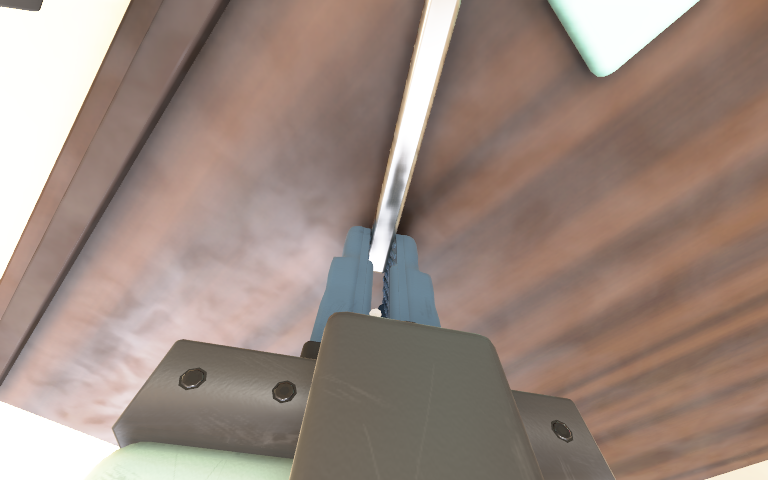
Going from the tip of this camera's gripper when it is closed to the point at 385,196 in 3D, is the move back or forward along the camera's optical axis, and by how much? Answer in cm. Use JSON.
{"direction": "back", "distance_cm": 2.2}

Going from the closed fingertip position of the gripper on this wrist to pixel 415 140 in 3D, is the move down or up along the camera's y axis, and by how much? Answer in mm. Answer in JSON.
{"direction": "up", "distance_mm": 47}

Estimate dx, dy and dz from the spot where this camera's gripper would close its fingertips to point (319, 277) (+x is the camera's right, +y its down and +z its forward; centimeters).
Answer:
(-3.3, 1.4, 1.7)

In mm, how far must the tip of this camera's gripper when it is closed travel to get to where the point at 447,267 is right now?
41

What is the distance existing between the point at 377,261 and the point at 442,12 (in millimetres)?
103

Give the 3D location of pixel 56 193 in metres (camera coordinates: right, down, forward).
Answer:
(-0.160, -0.023, 0.151)

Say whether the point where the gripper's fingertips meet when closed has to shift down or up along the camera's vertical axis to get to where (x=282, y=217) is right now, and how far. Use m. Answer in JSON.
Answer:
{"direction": "up", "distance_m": 0.018}

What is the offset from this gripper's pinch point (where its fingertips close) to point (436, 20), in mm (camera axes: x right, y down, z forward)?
(21, -80, -55)

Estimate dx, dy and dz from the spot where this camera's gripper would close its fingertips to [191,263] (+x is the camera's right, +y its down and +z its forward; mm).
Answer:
(-103, 6, 13)

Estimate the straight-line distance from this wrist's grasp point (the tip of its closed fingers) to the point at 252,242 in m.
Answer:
0.067

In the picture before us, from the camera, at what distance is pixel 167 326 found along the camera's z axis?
0.195 m

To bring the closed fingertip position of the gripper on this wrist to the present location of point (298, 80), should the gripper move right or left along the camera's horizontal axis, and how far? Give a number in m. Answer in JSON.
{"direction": "left", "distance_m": 0.032}

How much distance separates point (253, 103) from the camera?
130mm

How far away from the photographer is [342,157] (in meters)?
0.141

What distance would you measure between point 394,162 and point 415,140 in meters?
0.012

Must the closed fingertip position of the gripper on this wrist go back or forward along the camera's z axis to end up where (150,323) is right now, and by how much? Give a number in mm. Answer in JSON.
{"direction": "forward", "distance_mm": 36}

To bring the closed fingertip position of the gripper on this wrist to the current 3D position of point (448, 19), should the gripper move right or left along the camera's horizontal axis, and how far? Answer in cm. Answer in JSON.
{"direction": "right", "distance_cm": 2.5}

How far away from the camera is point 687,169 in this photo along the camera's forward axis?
14.3 centimetres

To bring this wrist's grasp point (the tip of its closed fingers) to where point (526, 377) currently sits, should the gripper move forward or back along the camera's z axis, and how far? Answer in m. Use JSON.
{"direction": "forward", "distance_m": 0.059}
